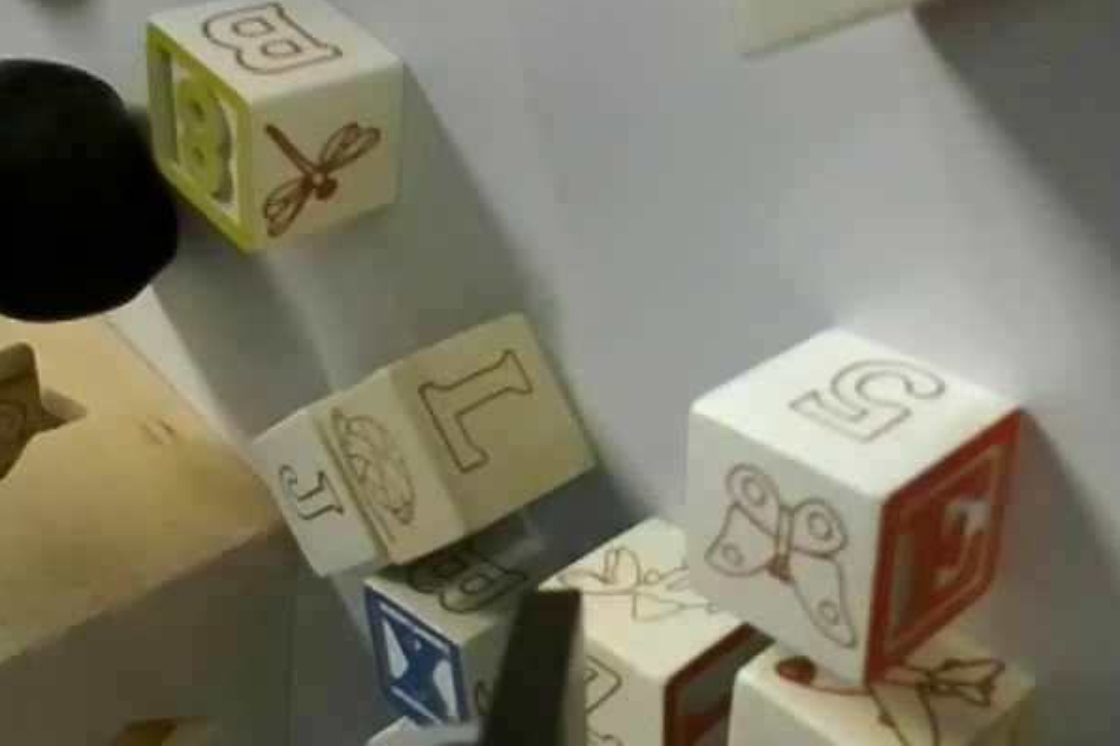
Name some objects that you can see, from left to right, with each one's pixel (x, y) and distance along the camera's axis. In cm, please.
1. wooden alphabet block: [336, 534], 26.1 cm
2. wooden alphabet block: [439, 624], 24.8 cm
3. wooden alphabet block: [447, 441], 22.7 cm
4. wooden alphabet block: [848, 492], 16.3 cm

